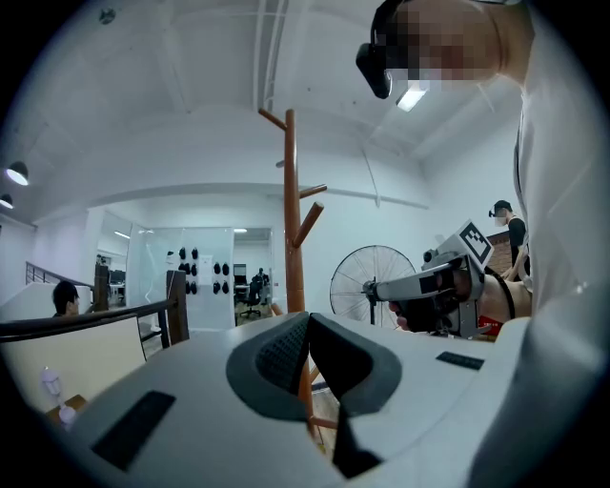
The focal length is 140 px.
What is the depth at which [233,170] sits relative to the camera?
1.342 metres

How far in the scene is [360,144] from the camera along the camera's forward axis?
190.7 centimetres

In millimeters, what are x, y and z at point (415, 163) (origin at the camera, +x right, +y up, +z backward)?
(2093, 1522, -2181)

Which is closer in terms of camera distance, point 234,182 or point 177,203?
point 234,182

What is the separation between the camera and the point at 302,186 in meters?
1.489

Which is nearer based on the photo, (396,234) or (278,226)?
(396,234)

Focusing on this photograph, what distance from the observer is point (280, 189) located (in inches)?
59.98

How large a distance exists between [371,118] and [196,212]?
3999 millimetres

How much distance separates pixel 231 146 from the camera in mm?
1395

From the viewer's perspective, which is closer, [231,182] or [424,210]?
[231,182]

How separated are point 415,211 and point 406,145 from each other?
48.49 inches

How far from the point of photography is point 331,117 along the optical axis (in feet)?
5.458

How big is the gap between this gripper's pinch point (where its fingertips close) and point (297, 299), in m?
0.144

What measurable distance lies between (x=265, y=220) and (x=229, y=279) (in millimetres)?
1576

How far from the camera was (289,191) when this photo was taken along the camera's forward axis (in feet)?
0.928

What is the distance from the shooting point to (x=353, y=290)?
3.855ft

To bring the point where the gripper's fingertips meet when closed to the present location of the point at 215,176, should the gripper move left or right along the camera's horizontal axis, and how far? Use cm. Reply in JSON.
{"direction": "left", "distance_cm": 95.3}

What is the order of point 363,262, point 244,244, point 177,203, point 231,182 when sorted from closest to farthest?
point 363,262
point 231,182
point 177,203
point 244,244

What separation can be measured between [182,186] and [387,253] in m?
2.113

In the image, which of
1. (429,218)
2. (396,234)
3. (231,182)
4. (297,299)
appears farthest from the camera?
(429,218)

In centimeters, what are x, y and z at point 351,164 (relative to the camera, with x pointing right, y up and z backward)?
(59.8, 104.3, -174.3)

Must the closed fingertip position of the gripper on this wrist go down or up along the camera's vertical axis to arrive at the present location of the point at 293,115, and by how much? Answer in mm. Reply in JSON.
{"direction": "up", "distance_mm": 423}

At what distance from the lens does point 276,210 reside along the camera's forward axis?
134.89 inches

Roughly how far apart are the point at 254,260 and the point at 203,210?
12.625 ft

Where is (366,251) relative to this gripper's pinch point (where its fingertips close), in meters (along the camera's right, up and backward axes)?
(0.499, -0.022, -1.052)

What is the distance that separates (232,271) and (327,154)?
2.879 m

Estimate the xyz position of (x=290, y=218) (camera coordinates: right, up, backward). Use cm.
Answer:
(-3.1, 4.5, -27.0)
